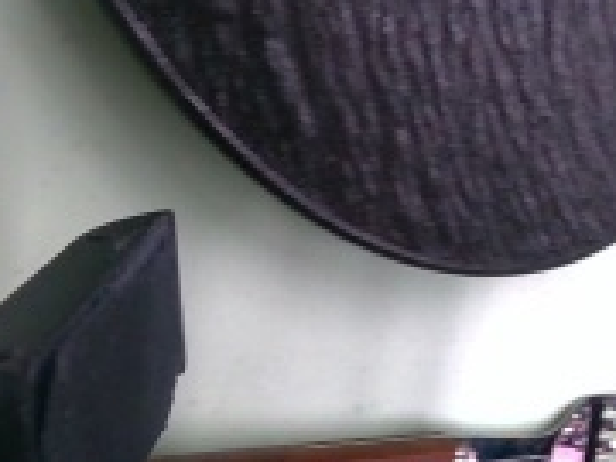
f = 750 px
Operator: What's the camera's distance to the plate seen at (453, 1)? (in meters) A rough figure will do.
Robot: 0.14m
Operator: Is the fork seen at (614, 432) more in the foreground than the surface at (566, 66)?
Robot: no
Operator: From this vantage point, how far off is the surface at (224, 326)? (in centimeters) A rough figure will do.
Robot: 14cm
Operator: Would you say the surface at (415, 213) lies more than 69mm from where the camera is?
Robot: yes
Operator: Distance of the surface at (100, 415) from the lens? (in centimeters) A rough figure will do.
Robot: 7cm
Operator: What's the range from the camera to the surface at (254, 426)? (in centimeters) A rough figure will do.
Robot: 15cm
